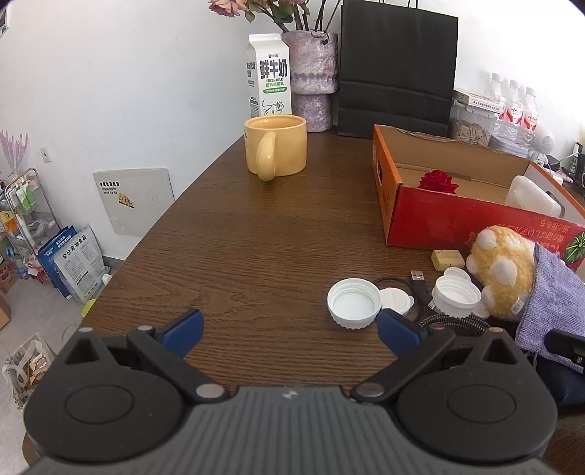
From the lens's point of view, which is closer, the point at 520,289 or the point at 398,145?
the point at 520,289

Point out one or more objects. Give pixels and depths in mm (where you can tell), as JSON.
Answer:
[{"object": "yellow-and-white plush paw", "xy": [501, 270], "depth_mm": 164}, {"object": "yellow mug", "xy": [276, 148], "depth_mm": 366}, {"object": "red cardboard box", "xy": [439, 215], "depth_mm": 231}, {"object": "small yellow block", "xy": [447, 259], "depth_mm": 235}, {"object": "purple cloth pouch", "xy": [556, 303]}]

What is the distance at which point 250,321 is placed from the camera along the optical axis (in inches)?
8.06

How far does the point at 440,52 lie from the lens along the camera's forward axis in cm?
40.0

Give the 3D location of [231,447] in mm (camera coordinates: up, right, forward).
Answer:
(-39, -11, 41)

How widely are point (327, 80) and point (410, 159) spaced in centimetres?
25.7

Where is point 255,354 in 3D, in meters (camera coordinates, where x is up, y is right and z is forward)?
(-0.078, -0.026, 0.182)

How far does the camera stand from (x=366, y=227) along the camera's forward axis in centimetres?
29.7

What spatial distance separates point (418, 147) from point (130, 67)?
2.815 feet

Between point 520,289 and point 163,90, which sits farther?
point 163,90

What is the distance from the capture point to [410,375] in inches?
2.49

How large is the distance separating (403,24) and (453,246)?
0.48 metres

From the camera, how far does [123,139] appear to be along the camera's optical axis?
79.5 cm

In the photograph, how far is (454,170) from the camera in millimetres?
407

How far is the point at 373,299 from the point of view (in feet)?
0.65

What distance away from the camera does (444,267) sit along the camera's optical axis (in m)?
0.23

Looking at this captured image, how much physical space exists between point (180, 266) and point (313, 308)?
0.447ft
